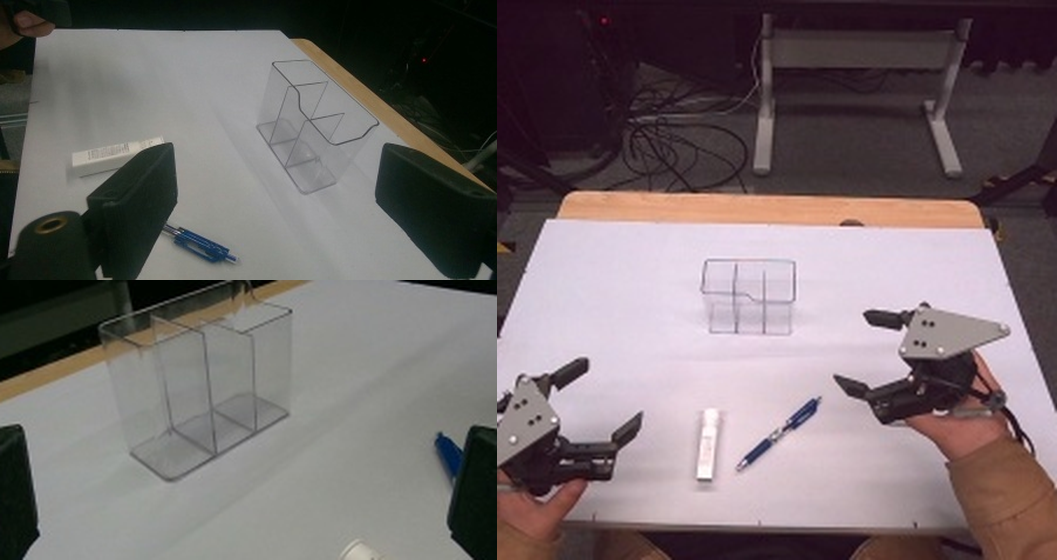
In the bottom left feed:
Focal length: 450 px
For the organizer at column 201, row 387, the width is 0.131 m.
